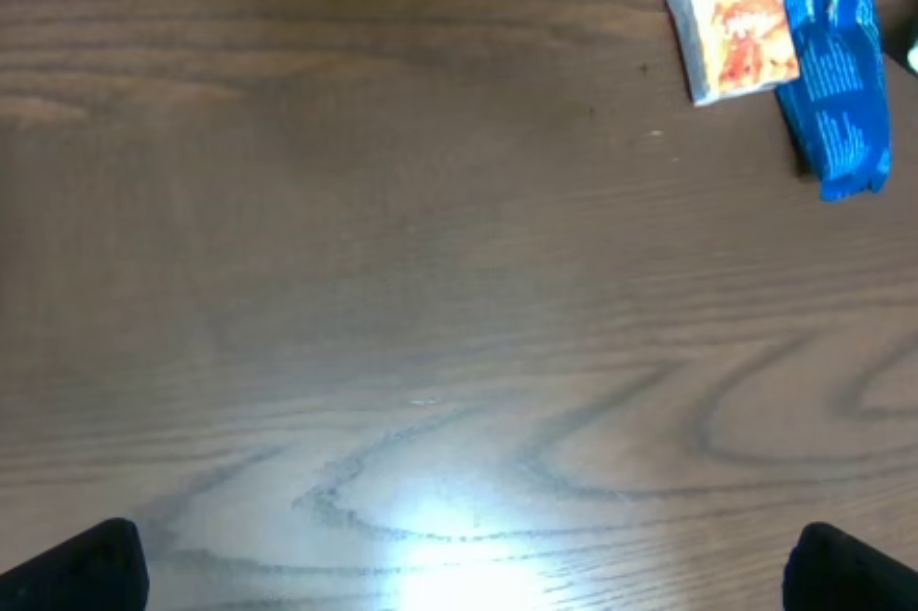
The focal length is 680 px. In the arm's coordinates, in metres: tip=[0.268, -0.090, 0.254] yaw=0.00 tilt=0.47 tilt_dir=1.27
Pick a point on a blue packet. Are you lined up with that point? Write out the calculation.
Blue packet: pixel (833, 102)
Spot straight below the gripper: (383, 378)
Gap right in the picture ≈ 0.240 m
Gap up in the picture ≈ 0.152 m
Picture right, in the arm's axes = (cos(yaw), sin(yaw)) = (cos(0.00), sin(0.00)) = (1.000, 0.000)
Picture up, in the arm's axes = (-sin(yaw), cos(yaw)) = (0.000, 1.000)
Move = gap right · picture right + gap up · picture up = 0.240 · (1.000, 0.000) + 0.152 · (0.000, 1.000) = (0.240, 0.152) m
New position = tip + move = (0.268, -0.090) + (0.240, 0.152) = (0.508, 0.062) m
Distance to move = √(0.240² + 0.152²) = 0.284 m
Lined up (within 0.02 m)? 0.284 ≥ 0.02, so no
